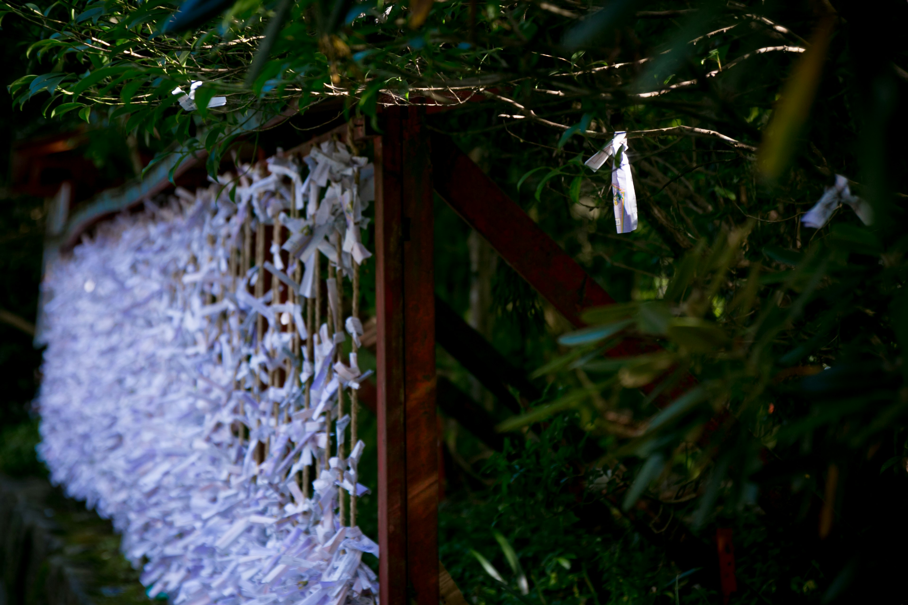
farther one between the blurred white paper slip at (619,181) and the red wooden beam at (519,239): red wooden beam
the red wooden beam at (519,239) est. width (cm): 9
